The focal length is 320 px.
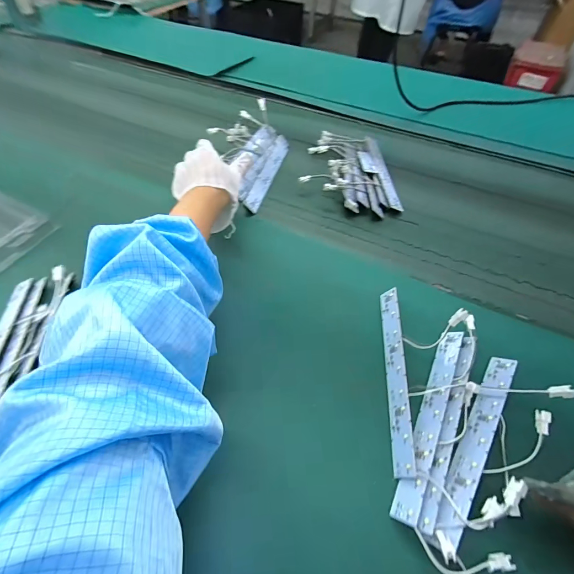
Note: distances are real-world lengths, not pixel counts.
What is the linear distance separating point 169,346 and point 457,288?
0.365 metres

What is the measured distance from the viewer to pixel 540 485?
0.207 meters

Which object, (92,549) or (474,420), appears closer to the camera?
(92,549)

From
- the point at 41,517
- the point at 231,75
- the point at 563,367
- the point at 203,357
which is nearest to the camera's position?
the point at 41,517

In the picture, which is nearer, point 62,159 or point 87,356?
point 87,356

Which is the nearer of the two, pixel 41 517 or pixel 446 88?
pixel 41 517

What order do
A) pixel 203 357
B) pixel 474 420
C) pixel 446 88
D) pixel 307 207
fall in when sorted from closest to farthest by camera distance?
pixel 203 357, pixel 474 420, pixel 307 207, pixel 446 88

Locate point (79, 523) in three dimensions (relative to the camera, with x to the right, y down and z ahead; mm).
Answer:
(-86, 98, 132)

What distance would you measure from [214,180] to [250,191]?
0.141 meters

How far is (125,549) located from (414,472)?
0.232m

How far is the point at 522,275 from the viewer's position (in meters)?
0.431

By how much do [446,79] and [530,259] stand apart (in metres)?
0.783

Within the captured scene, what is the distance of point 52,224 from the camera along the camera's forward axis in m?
0.458

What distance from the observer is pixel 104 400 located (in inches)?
6.69

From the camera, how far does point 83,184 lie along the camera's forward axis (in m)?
0.522

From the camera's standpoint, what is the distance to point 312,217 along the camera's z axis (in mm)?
498

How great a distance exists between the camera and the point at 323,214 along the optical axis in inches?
19.78

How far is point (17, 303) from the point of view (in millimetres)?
369

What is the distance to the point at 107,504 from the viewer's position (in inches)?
5.59

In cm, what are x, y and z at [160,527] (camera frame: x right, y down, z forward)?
(-6.4, 12.1, 15.9)

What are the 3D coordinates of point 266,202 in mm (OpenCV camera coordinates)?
(-33, -138, 517)

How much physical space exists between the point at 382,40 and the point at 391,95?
163.0 cm

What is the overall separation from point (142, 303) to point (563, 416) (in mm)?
440
